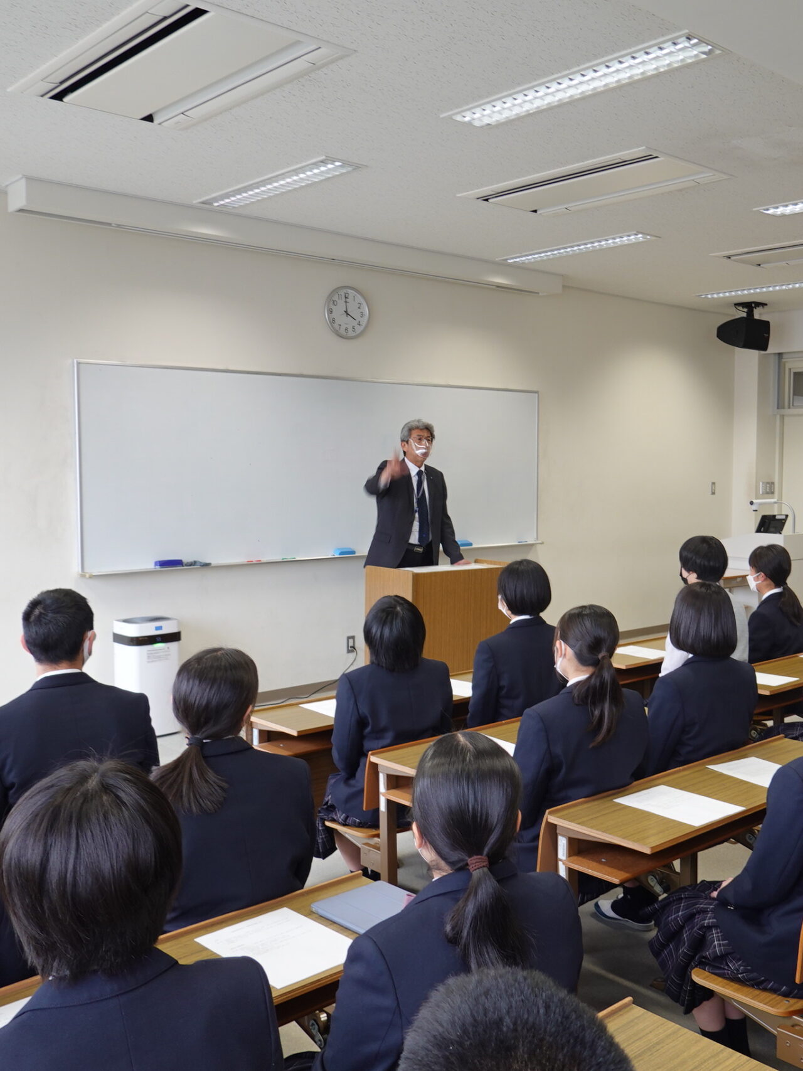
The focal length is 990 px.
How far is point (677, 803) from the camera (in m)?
2.758
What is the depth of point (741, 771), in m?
3.102
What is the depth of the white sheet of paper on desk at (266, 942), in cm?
190.0
